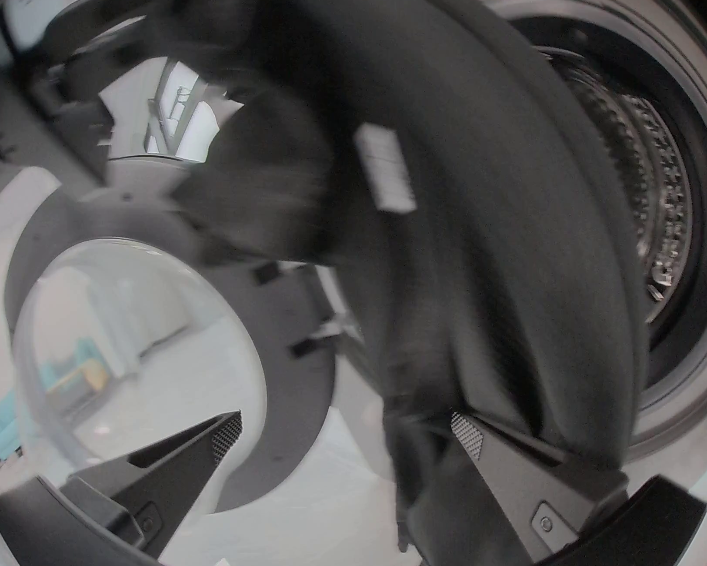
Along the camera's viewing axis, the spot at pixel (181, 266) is 15.9 centimetres out.
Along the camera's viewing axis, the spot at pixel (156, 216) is 14.7 centimetres out.
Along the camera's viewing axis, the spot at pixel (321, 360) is 20.5 centimetres out.
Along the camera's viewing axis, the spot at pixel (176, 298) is 16.0 centimetres out.
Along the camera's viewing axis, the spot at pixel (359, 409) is 29.8 centimetres out.
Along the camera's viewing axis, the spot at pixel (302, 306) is 19.4 centimetres out.
